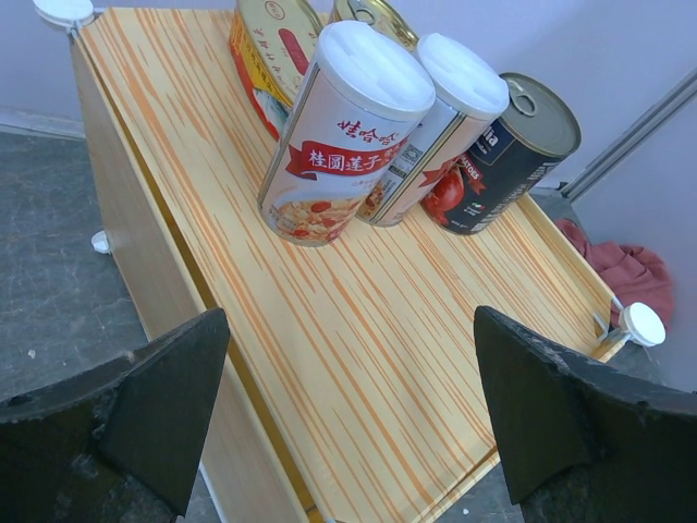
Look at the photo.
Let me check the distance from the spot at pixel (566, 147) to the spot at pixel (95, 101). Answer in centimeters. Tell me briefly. Somewhere around 33.2 cm.
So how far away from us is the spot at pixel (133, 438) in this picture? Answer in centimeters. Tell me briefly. Around 8.5 cm.
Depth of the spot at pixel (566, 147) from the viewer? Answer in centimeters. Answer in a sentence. The depth is 28.3 cm.
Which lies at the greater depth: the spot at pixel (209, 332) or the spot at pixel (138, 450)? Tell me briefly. The spot at pixel (209, 332), by depth.
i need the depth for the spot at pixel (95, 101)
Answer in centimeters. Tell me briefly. Roughly 30.2 cm from the viewpoint.
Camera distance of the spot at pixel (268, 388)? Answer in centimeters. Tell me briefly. About 21.4 cm.
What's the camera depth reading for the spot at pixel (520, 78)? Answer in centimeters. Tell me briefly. 30.5 cm or so.
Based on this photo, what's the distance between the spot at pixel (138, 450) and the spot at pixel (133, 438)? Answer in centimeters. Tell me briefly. About 0.4 cm.
